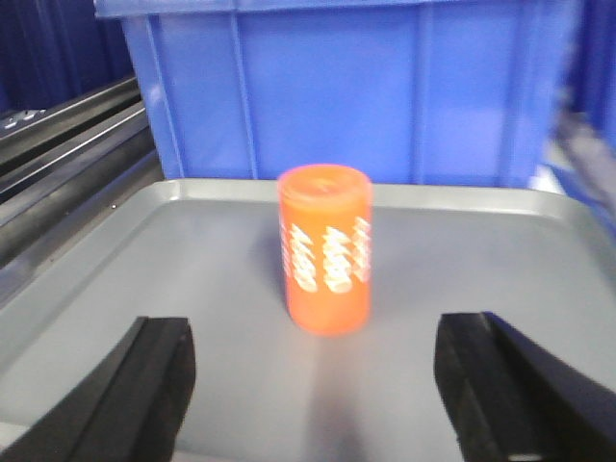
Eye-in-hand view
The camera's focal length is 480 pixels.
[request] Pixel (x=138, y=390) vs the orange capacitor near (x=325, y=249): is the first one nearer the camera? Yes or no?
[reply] Yes.
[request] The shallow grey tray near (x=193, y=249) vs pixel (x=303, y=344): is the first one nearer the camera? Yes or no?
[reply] No.
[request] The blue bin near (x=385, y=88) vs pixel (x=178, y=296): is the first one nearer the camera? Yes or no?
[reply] No.
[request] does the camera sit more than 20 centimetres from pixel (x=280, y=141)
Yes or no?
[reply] Yes.
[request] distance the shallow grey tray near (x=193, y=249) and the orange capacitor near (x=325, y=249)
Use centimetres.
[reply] Just about 14.4 centimetres.
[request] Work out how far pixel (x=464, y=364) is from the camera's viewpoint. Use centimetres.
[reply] 9.1 centimetres, roughly.
